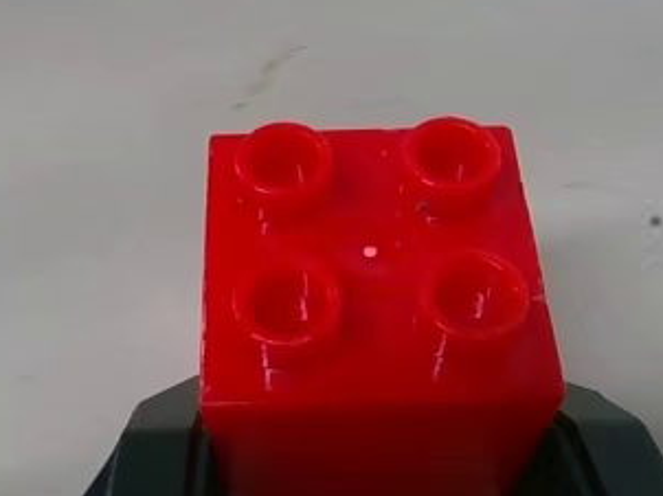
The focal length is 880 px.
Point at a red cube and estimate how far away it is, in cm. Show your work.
Position in the image: (376, 341)
Edge pixels: (202, 337), (551, 324)
Size in the image = sqrt((551 - 202)^2 + (337 - 324)^2) = 349 px
Real size ≈ 3.1 cm
Distance = focal length * real size / size in the image = 880 * 3.1 / 349 = 7.8 cm
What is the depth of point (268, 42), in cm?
15.1
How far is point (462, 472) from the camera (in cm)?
8.4
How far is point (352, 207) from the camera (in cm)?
8.3
